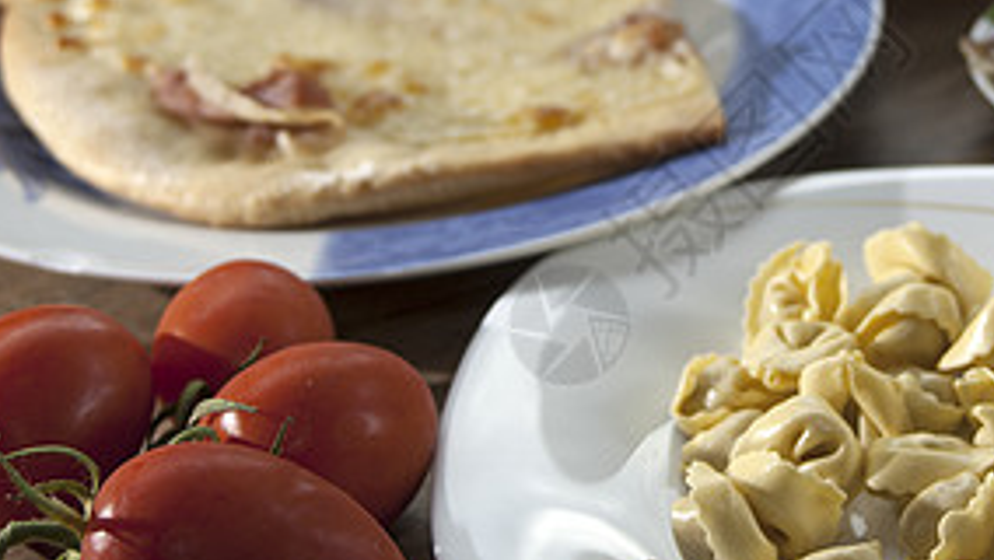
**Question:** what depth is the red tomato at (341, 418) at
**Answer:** 53.9 centimetres

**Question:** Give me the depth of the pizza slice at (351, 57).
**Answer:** 71.2 centimetres

